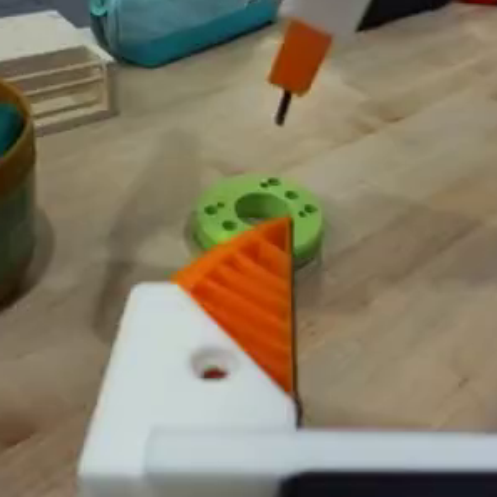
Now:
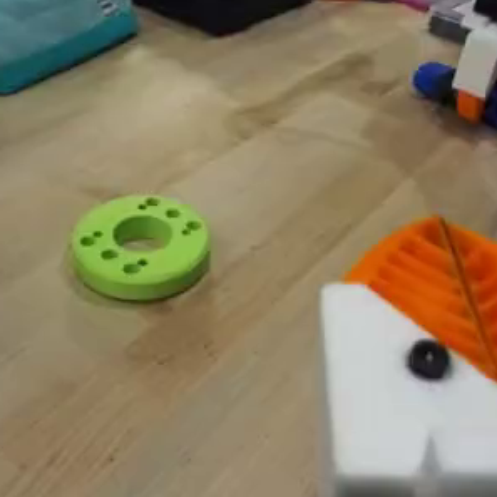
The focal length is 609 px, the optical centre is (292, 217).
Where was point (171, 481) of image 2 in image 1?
hidden
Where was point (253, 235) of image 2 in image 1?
[366, 226]
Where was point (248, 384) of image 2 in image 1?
[346, 367]
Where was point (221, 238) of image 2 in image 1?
[335, 225]
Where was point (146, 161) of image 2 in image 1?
[271, 143]
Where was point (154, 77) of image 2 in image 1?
hidden
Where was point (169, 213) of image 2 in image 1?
[289, 194]
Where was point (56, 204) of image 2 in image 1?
[185, 173]
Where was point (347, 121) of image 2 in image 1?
[473, 126]
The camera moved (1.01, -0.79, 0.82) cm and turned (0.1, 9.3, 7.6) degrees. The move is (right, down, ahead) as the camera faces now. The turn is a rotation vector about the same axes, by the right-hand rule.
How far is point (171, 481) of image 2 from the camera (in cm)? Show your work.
Same point in image 1: hidden, so can't triangulate
Estimated depth ≈ 29.2 cm
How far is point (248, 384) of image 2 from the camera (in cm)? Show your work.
Same point in image 1: (346, 367)
Lens distortion: small
With the camera's turn undone = (346, 367) rotated by (-0.1, -9.3, -7.6) degrees = (267, 366)
Disparity in x = 267 − 248 = 19 px
Pixels from centre = 267 − 292 = -25 px
Depth = (focal length × move right − pixels from centre × move ahead) / disparity = (609 × 1.01 − (-25) × 0.82) / 19 = (615.09 − (-20.5)) / 19 = 635.59 / 19 = 33.5 cm
